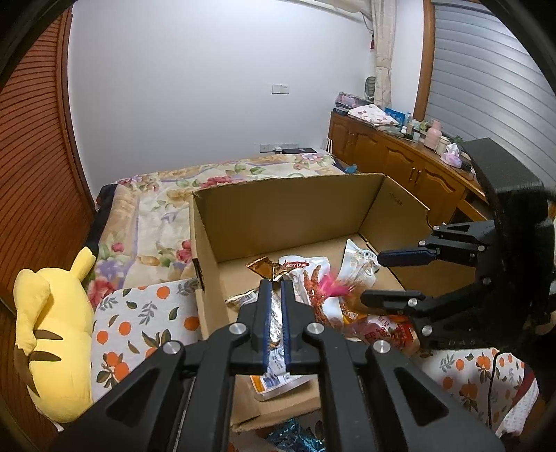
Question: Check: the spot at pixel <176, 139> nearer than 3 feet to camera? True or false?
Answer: false

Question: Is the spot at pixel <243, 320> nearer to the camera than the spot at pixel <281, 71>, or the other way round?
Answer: spot at pixel <243, 320>

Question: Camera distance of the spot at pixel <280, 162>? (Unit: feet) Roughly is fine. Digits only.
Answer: 4

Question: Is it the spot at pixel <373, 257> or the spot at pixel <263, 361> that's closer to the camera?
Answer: spot at pixel <263, 361>

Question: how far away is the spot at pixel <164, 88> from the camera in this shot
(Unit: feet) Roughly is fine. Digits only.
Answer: 4

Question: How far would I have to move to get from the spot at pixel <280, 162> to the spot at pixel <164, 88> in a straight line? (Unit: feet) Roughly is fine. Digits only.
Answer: 4

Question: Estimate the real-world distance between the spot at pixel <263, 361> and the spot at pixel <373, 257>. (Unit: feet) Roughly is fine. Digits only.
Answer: 1

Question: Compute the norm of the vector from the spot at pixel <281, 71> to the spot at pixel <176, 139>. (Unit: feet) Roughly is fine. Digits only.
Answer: 4

